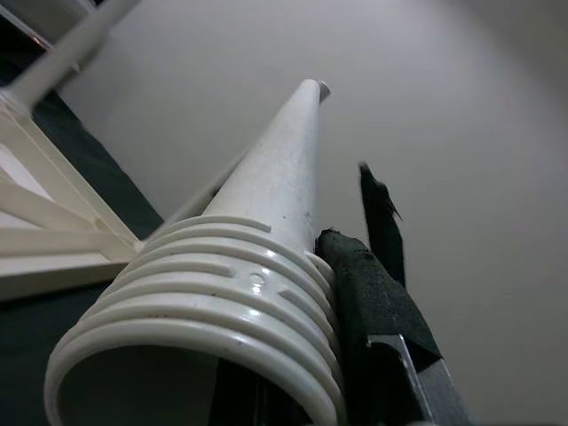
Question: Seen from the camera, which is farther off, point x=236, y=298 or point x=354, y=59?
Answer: point x=354, y=59

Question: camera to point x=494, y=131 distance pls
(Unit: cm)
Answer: 86.3

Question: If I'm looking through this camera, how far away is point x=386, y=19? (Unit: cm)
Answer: 89.0

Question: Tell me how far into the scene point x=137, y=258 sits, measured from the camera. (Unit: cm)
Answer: 7.0

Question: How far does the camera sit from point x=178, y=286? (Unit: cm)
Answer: 6.3

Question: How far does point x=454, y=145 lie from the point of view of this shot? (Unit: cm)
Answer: 86.2

